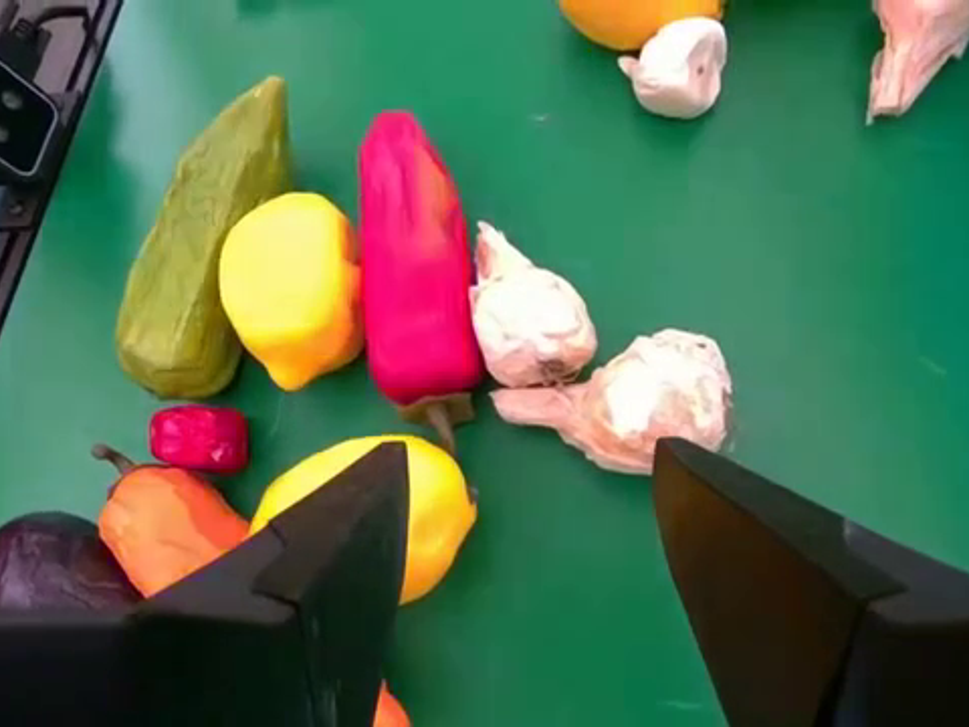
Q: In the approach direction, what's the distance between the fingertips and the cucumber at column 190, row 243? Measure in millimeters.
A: ~138 millimeters
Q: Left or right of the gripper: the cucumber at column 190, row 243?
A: left
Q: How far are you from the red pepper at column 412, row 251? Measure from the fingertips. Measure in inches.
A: ~4.7 inches
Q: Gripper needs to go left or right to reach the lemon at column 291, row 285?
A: left
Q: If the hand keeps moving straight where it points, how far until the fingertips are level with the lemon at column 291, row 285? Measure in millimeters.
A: ~109 millimeters
